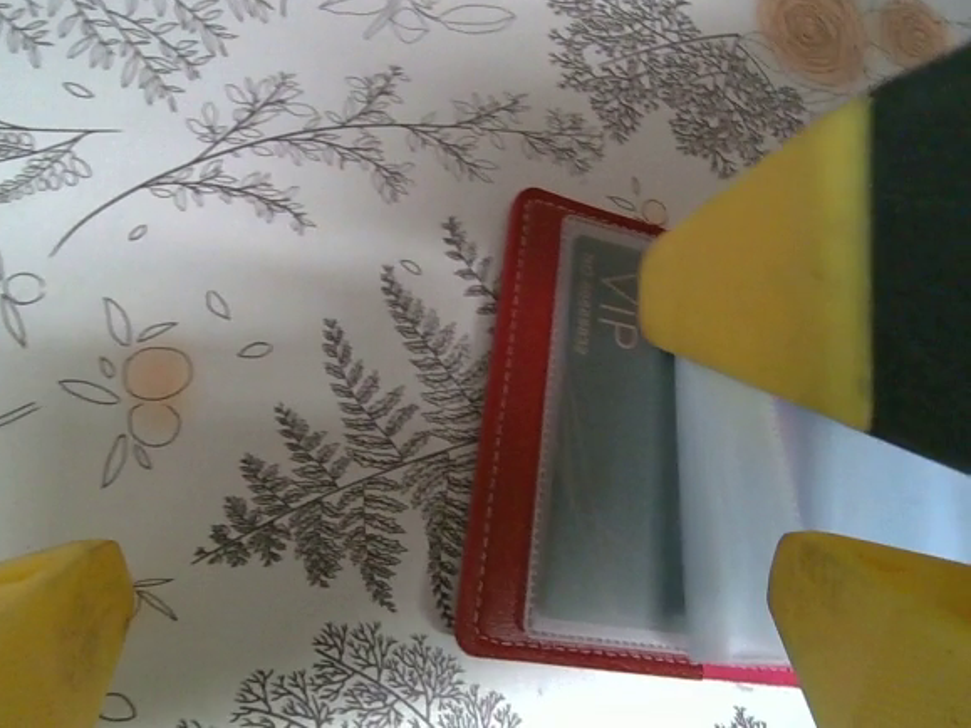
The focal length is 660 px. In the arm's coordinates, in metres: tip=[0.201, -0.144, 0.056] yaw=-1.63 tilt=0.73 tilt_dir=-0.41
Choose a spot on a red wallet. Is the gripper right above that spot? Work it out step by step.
Red wallet: pixel (492, 603)
Spot straight below the gripper: (387, 539)
Error right in the picture ≈ 0.021 m
Error up in the picture ≈ -0.013 m
Picture right, in the arm's axes = (cos(yaw), sin(yaw)) = (cos(-1.63), sin(-1.63)) = (-0.059, -0.998)
Picture up, in the arm's axes = (-sin(yaw), cos(yaw)) = (0.998, -0.059)
Move = error right * picture right + error up * picture up = 0.021 * (-0.059, -0.998) + (-0.013) * (0.998, -0.059) = (-0.014, -0.020) m
Target = tip + move = (0.201, -0.144) + (-0.014, -0.020) = (0.187, -0.164) m
Length of the move = sqrt((-0.014)^2 + (-0.020)^2) = 0.024 m
Lined up (within 0.02 m)? 0.024 >= 0.02, so no
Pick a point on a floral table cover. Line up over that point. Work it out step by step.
Floral table cover: pixel (217, 161)
Spot straight below the gripper: (387, 539)
Error right in the picture ≈ -0.039 m
Error up in the picture ≈ 0.081 m
Picture right, in the arm's axes = (cos(yaw), sin(yaw)) = (cos(-1.63), sin(-1.63)) = (-0.059, -0.998)
Picture up, in the arm's axes = (-sin(yaw), cos(yaw)) = (0.998, -0.059)
Move = error right * picture right + error up * picture up = -0.039 * (-0.059, -0.998) + 0.081 * (0.998, -0.059) = (0.083, 0.034) m
Target = tip + move = (0.201, -0.144) + (0.083, 0.034) = (0.284, -0.110) m
Length of the move = sqrt(0.083^2 + 0.034^2) = 0.090 m
Lined up before moving (within 0.02 m)? 0.090 >= 0.02, so no
